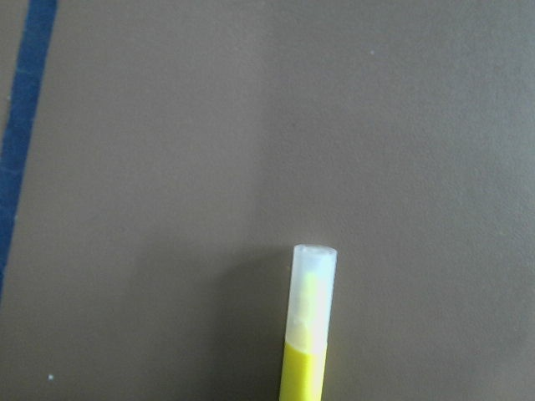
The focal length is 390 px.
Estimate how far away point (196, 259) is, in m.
0.14
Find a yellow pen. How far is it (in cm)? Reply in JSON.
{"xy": [314, 261], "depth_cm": 13.6}
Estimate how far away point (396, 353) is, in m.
0.15
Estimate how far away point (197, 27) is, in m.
0.14
